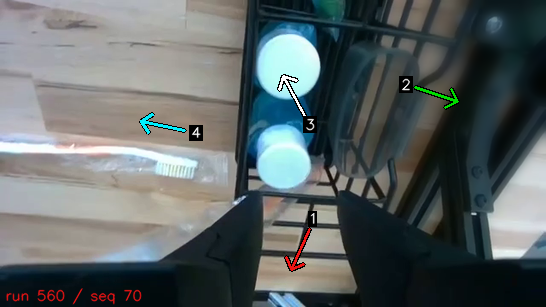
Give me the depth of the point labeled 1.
29.8 cm.
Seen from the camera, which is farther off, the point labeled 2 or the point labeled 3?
The point labeled 2.
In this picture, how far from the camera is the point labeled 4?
20.4 cm.
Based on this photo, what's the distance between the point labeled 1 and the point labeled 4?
21.1 cm.
